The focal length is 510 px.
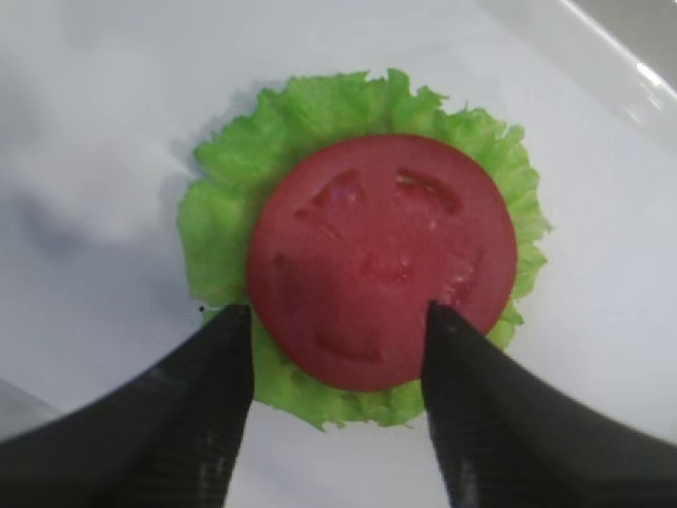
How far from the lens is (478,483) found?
3.24 inches

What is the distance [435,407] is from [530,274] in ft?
0.28

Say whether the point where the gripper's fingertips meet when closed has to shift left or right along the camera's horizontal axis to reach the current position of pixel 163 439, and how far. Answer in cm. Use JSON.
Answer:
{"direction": "left", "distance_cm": 2.2}

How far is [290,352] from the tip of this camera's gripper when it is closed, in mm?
47

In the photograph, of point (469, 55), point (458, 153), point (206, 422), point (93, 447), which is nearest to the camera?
point (93, 447)

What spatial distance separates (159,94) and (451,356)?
0.13 meters

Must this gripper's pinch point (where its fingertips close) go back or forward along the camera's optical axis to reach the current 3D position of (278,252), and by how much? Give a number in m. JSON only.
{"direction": "forward", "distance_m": 0.034}

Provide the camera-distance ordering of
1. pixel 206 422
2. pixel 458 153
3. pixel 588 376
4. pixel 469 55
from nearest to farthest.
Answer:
1. pixel 206 422
2. pixel 458 153
3. pixel 469 55
4. pixel 588 376

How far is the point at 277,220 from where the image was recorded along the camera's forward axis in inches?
6.16

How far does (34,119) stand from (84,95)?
0.02 m

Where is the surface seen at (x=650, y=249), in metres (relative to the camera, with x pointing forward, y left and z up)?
(0.205, -0.121, -0.005)

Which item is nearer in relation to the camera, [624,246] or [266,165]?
[266,165]

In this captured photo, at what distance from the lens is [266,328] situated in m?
0.17

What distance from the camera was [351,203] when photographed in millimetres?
155

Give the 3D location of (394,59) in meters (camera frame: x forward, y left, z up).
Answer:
(0.184, -0.019, 0.063)

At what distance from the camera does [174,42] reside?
0.573ft

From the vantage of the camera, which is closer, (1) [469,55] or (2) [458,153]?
(2) [458,153]

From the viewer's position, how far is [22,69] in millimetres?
170

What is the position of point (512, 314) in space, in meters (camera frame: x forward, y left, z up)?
(0.180, -0.059, -0.027)

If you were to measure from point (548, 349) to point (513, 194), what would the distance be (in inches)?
2.78

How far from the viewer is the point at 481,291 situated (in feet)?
0.54

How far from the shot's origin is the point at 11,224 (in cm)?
17.6

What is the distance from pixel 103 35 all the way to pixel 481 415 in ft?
0.54

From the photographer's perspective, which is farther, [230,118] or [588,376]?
[588,376]

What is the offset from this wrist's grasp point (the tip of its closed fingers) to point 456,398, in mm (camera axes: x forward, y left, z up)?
(-27, -22, -4)

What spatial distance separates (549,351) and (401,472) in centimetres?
7.5

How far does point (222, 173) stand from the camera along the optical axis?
0.537ft
